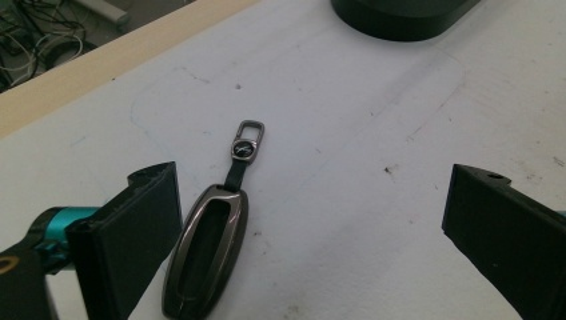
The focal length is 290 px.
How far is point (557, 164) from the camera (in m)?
0.237
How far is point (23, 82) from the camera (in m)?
1.111
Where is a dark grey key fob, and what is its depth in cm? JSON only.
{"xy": [206, 256], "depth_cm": 18.1}
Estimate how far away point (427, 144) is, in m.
0.245
